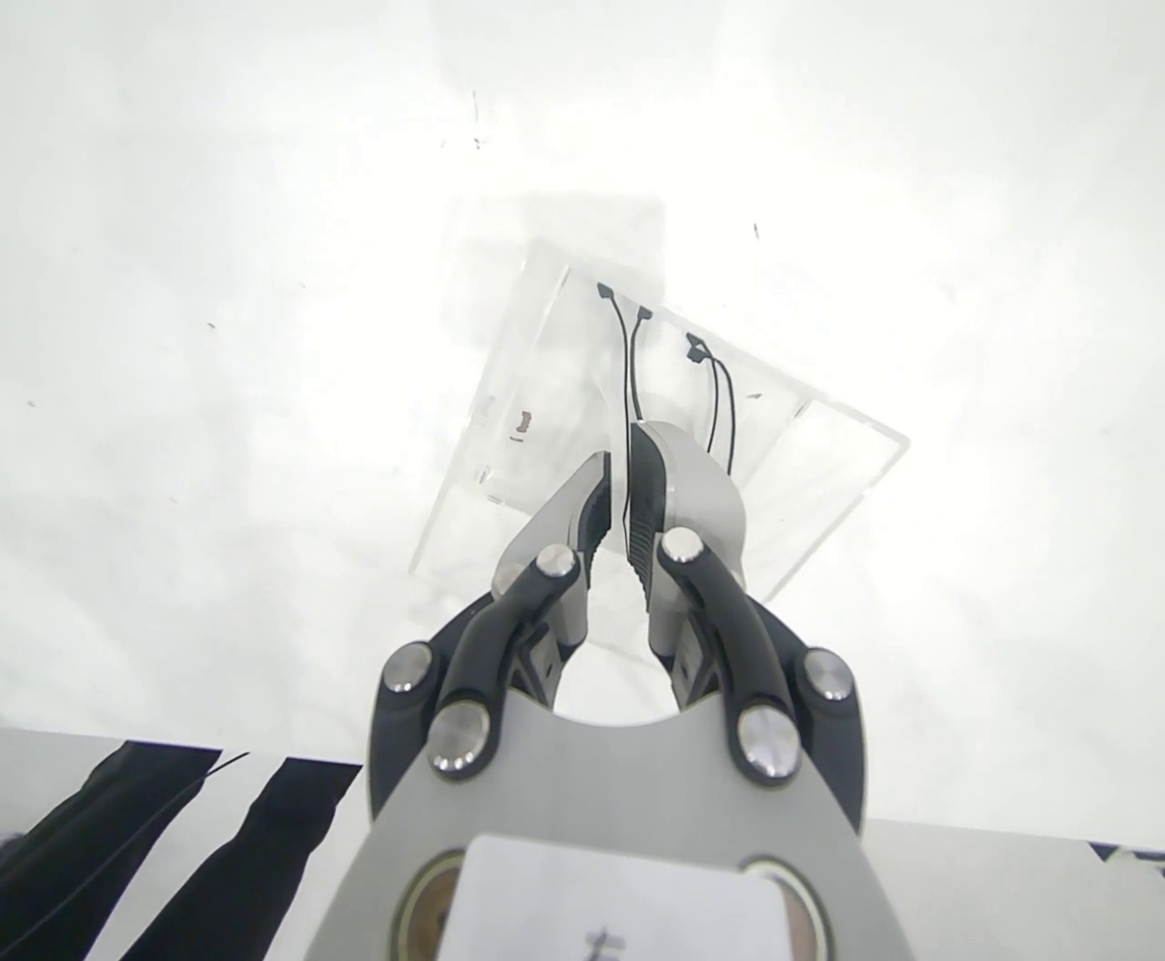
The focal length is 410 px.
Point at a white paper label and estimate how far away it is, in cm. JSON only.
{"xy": [619, 910], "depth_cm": 4.2}
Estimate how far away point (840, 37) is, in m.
0.094
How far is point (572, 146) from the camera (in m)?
0.104
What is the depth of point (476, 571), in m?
0.163
